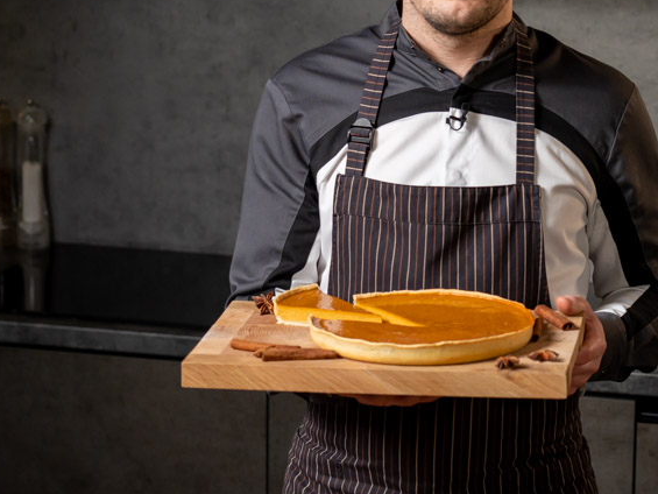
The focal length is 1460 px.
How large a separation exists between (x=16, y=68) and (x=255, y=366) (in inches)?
82.3

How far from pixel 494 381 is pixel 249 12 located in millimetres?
1927

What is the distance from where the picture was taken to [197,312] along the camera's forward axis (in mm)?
2970

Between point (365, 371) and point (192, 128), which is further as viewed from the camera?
point (192, 128)

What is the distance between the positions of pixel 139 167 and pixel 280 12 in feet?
1.65

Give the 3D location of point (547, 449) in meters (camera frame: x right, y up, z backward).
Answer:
(0.27, -0.25, -1.83)

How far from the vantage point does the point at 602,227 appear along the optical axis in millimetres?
1895

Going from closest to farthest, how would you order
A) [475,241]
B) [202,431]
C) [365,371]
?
[365,371], [475,241], [202,431]

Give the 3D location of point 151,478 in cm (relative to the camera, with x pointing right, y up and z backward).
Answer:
(-36, -47, -296)

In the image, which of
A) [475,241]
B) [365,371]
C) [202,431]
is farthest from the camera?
[202,431]

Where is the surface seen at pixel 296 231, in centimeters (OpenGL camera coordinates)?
(-4, 2, -189)

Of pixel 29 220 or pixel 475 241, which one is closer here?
pixel 475 241

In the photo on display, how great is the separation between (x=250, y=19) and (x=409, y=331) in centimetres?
182

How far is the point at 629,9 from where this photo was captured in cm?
302

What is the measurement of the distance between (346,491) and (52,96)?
5.98 feet

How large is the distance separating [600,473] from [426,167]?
3.56ft

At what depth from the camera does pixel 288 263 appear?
1.89 meters

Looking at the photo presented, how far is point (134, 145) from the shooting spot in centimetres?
338

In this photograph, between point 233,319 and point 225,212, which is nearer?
point 233,319

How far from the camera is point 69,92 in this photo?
3390 millimetres

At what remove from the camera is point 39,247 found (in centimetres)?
342

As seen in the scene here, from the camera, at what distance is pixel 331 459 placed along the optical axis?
1.85 meters

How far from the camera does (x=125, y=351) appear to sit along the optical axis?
2898 millimetres
